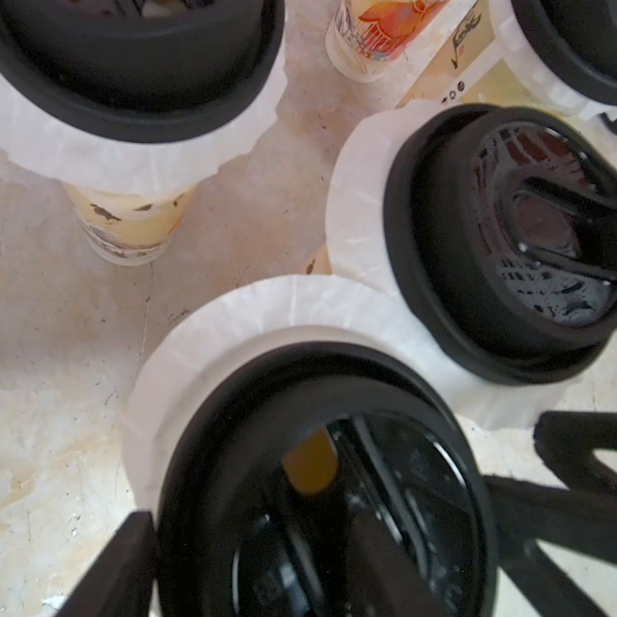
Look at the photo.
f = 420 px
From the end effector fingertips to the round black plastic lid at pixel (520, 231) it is 11 centimeters.
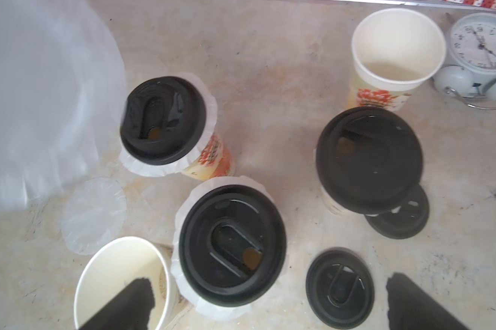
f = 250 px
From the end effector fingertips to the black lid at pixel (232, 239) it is 11 centimeters.
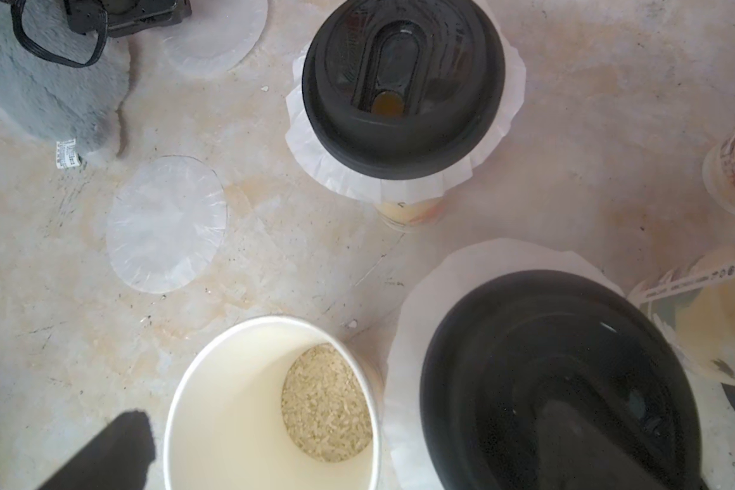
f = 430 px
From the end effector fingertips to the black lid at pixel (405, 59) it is 14 centimeters.
